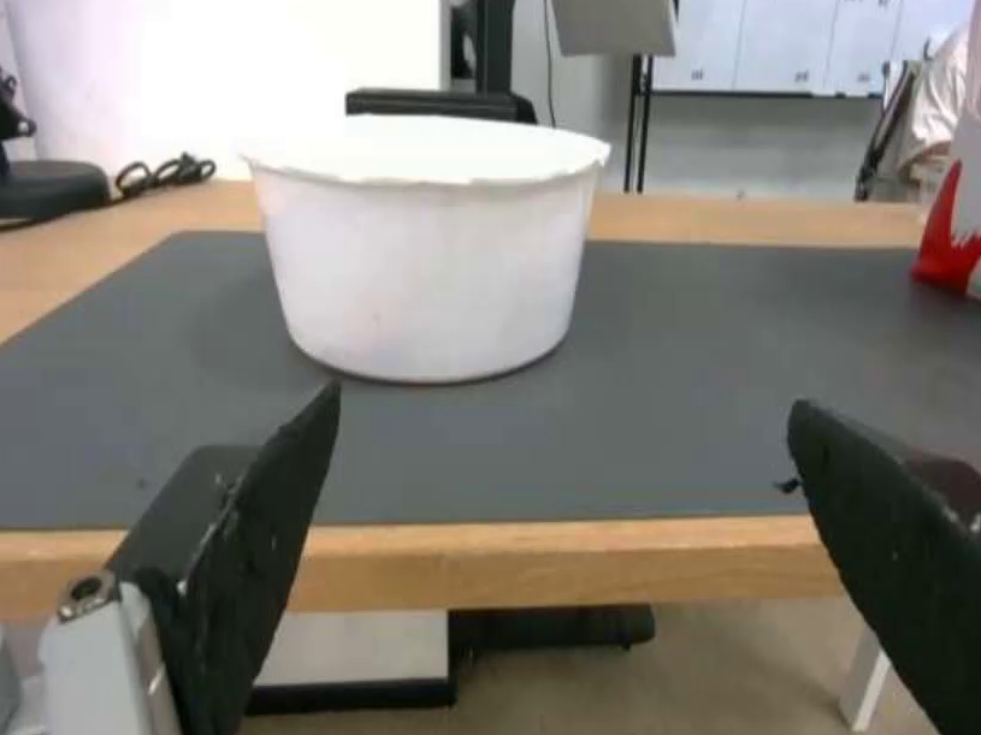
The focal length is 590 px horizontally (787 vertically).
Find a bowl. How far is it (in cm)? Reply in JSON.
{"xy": [421, 266], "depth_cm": 30.5}
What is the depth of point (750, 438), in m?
0.310
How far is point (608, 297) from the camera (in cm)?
47.2
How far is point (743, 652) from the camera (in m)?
1.303
